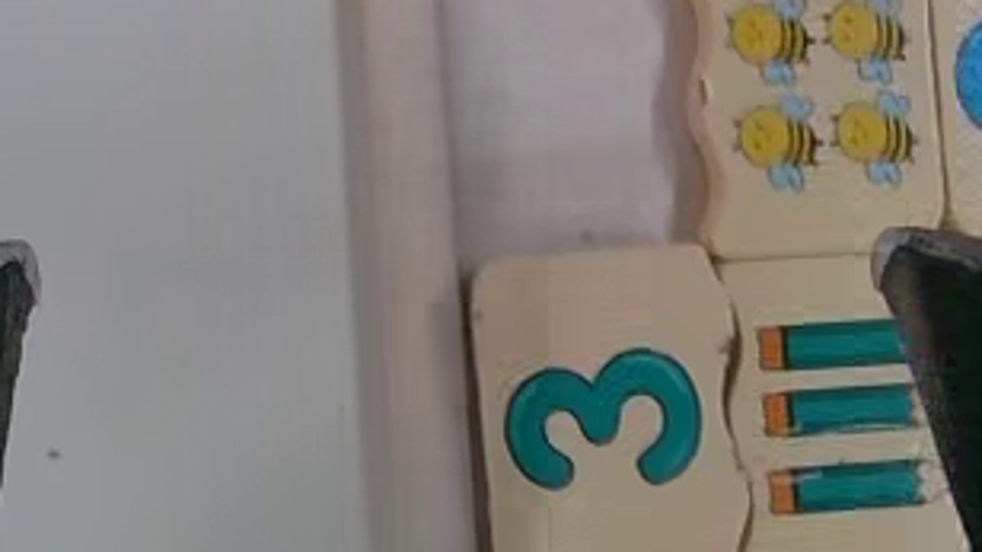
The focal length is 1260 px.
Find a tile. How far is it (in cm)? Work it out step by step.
Pixel: (814, 119)
Edges: (689, 106), (931, 93)
Size in pixels = sqrt((931 - 689)^2 + (106 - 93)^2) = 242 px
Physical size ≈ 2.8 cm
Distance from the camera = focal length * physical size / size in pixels = 1260 * 2.8 / 242 = 14.6 cm
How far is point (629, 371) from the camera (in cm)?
13.5
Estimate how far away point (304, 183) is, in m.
0.140
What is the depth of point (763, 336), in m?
0.137
